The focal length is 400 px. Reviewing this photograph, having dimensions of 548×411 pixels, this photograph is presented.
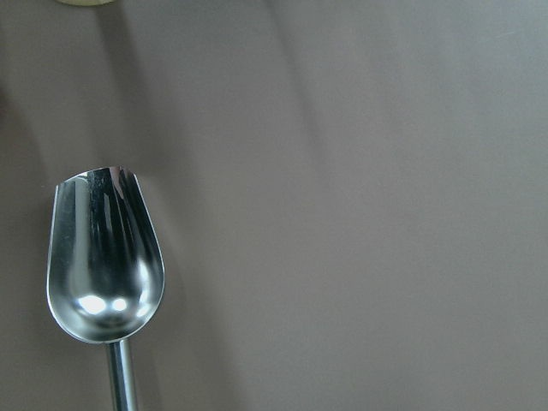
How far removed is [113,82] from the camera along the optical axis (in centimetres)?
36.1

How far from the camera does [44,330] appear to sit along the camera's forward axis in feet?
1.208

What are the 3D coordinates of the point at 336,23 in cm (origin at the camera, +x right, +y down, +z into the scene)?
(5.6, -16.5, 36.1)

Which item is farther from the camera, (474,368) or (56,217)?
(474,368)

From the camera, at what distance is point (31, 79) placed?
0.361 metres

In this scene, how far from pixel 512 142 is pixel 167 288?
0.346 meters

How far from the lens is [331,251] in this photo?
1.206ft

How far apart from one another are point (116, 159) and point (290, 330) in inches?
8.89

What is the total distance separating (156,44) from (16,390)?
0.349 metres

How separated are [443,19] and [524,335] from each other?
0.995 feet

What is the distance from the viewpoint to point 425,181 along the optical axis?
36.6 cm

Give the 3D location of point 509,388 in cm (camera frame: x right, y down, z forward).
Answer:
(22.2, 17.4, 37.2)

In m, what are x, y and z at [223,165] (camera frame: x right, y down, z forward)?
(-0.047, -0.036, 0.365)

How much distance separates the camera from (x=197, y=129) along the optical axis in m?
0.363

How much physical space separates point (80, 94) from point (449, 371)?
0.428 metres

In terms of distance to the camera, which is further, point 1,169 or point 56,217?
point 1,169

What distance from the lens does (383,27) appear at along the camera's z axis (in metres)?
0.361

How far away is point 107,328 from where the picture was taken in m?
0.322

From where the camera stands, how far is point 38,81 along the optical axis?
14.20 inches

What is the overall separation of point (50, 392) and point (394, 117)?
1.348 feet

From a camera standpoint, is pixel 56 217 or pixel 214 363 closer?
pixel 56 217
